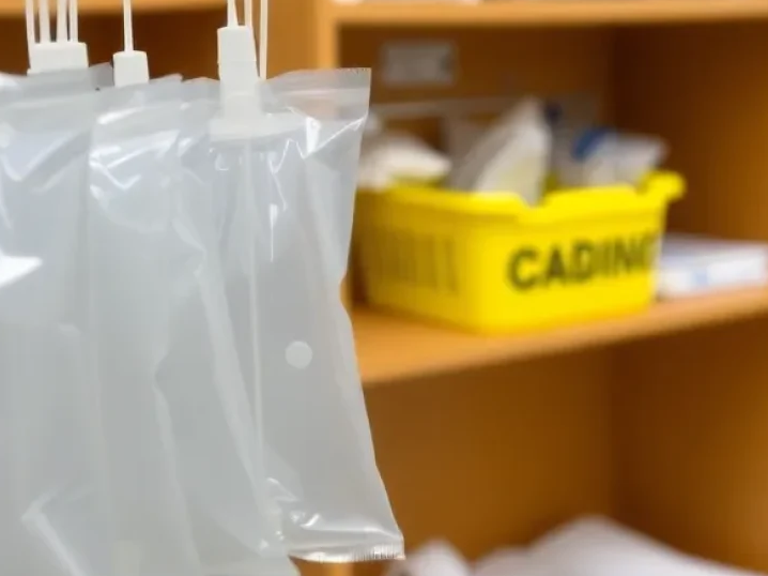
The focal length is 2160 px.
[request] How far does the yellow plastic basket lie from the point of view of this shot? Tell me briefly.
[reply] Depth: 1.86 metres.
